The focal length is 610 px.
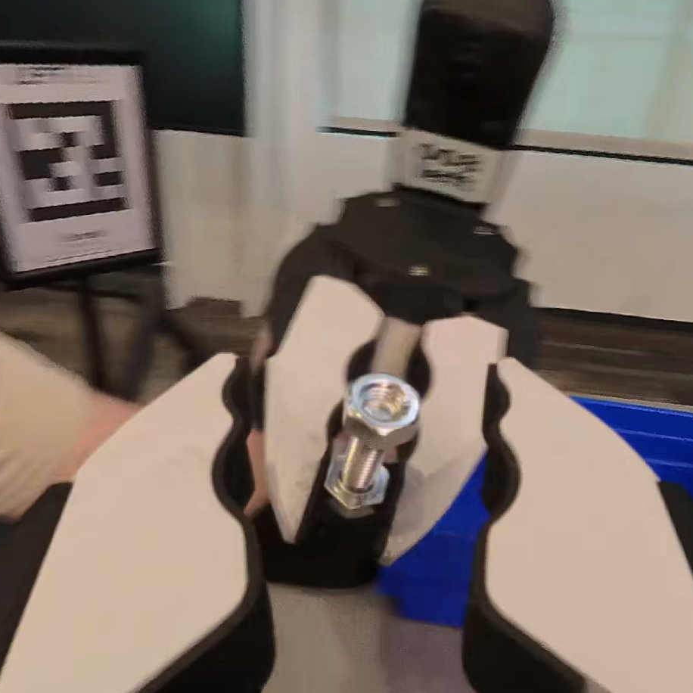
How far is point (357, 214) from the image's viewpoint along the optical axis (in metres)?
0.237

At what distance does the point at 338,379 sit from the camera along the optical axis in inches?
7.16

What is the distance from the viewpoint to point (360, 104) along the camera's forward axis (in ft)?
9.387

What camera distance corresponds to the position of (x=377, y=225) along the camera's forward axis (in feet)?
0.767

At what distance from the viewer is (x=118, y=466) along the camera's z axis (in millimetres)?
96

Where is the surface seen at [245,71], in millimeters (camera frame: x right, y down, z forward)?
(-217, -585, 1386)

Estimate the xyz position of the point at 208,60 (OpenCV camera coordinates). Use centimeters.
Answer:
(-29.7, -60.8, 139.2)

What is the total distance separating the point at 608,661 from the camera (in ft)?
0.206

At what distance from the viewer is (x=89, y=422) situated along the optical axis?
437 millimetres

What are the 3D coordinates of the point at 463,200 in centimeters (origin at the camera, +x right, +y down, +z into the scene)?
(4.7, -5.7, 24.7)

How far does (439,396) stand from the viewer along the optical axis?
18.1 cm

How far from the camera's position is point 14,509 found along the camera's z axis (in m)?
0.423
